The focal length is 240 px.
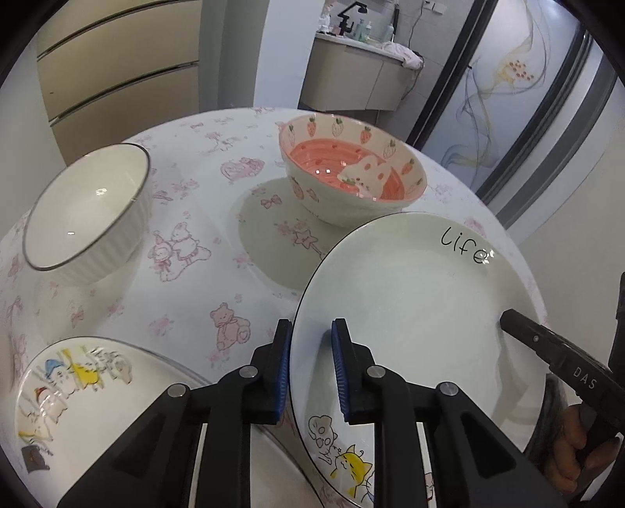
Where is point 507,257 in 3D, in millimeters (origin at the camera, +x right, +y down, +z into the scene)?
(265, -8, 248)

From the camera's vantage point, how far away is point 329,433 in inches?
3.79

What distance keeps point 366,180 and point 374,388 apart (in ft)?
0.664

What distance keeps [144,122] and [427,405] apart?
2.945ft

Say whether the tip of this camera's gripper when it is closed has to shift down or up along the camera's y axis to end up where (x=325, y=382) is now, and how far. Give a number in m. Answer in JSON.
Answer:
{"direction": "down", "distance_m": 0.027}

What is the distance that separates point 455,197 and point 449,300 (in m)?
0.196

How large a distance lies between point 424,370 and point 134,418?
7.44 inches

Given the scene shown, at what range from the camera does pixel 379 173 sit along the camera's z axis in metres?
0.218

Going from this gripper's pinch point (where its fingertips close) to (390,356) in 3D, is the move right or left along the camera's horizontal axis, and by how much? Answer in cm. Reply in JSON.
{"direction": "right", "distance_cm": 5.1}

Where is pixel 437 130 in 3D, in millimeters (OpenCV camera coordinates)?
(919, -978, 1395)

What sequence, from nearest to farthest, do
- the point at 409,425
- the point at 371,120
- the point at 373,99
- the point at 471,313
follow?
the point at 409,425, the point at 471,313, the point at 373,99, the point at 371,120

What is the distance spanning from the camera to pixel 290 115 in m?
0.315

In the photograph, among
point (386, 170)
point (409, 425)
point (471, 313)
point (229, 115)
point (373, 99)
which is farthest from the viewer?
point (373, 99)

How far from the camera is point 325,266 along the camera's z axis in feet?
0.444

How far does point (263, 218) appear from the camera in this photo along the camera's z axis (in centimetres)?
19.6

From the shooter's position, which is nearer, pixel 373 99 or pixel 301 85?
pixel 301 85

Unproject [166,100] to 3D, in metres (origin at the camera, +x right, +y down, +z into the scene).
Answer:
(-0.463, -0.518, 0.525)

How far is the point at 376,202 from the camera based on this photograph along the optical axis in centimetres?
14.6

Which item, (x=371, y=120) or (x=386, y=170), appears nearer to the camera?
(x=386, y=170)

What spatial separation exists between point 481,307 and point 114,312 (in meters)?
0.285

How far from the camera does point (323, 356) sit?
0.119 meters

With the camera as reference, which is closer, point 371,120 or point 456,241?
point 456,241

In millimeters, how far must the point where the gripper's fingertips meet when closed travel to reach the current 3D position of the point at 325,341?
12

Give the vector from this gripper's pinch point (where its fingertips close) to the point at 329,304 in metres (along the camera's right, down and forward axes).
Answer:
(0.010, -0.011, 0.003)

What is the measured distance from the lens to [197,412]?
0.061 m

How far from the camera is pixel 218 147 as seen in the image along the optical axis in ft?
0.790

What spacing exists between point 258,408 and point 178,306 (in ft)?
0.354
